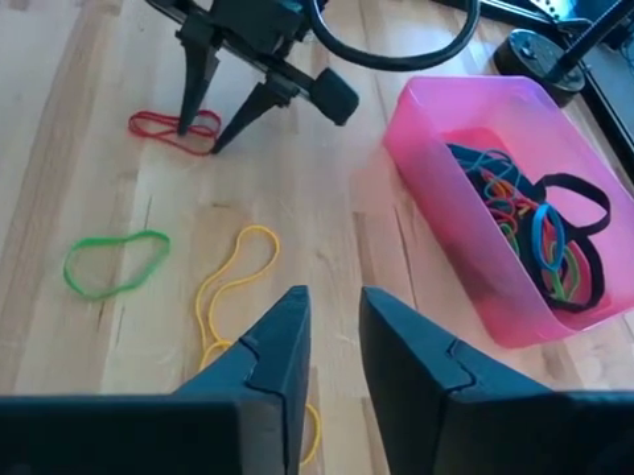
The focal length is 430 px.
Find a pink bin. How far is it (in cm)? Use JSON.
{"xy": [449, 198], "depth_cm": 36.3}
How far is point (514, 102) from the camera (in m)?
0.476
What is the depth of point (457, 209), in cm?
35.7
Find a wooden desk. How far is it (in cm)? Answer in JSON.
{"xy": [0, 172], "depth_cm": 29.6}
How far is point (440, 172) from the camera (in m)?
0.368
